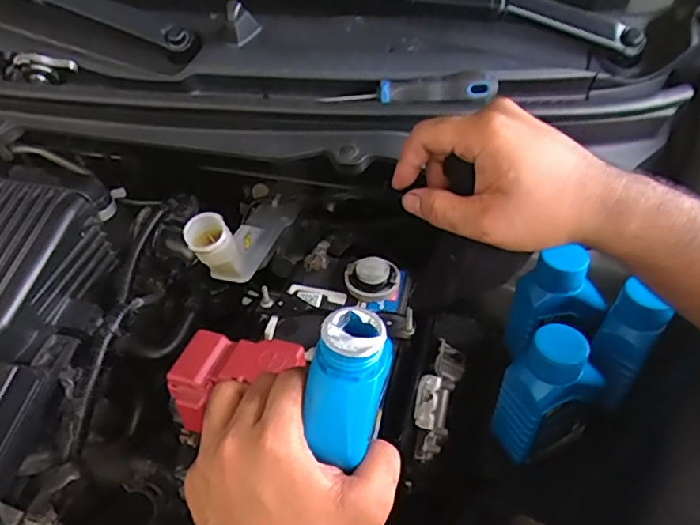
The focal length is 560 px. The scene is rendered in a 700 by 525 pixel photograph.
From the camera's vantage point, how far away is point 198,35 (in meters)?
0.531

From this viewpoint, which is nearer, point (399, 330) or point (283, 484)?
point (283, 484)

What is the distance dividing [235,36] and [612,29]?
0.352 meters

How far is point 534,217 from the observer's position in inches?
12.56

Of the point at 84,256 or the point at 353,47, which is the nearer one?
the point at 353,47

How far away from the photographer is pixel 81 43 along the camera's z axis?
541 millimetres

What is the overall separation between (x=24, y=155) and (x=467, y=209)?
785mm

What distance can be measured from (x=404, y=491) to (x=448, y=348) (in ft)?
0.572

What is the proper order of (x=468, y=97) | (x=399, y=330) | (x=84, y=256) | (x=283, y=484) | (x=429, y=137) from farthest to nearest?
(x=84, y=256), (x=399, y=330), (x=468, y=97), (x=429, y=137), (x=283, y=484)

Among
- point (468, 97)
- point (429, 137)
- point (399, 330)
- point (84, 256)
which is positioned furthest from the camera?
point (84, 256)

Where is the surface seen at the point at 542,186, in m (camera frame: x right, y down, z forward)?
(0.109, -0.043, 0.314)

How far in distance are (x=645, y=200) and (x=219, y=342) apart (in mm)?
333

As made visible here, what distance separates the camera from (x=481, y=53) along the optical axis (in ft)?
1.645

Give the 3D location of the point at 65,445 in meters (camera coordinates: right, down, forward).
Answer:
(-0.265, 0.170, 0.517)

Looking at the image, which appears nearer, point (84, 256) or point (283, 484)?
point (283, 484)

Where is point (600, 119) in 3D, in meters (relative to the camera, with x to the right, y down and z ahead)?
(0.223, -0.127, 0.494)

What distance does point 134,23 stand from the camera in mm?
530

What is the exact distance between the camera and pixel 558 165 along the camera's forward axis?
319 millimetres

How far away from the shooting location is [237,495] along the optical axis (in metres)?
0.285

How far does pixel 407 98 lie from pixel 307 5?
15.5 cm

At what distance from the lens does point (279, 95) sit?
50.4cm

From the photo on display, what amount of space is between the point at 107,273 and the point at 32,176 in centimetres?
12.5

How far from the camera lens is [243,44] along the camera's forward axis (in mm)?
495
